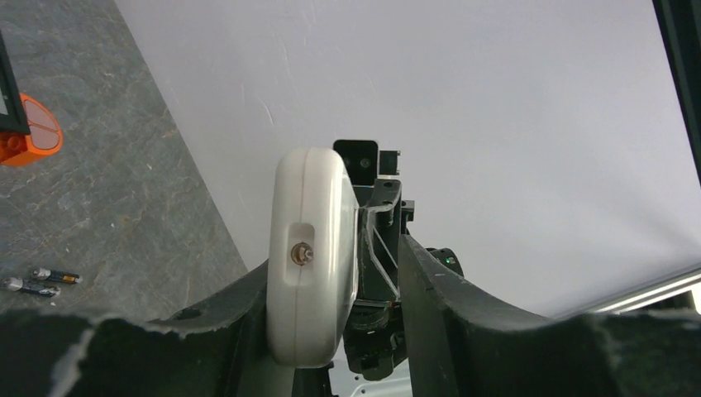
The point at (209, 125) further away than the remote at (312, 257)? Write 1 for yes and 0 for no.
1
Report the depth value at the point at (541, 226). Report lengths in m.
Approx. 0.758 m.
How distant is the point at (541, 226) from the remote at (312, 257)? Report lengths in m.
Approx. 0.781 m.
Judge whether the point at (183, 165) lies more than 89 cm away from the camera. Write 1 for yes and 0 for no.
0
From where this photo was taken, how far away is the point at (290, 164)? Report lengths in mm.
Approx. 96 mm.
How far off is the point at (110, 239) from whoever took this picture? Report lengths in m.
Approx. 0.414 m.
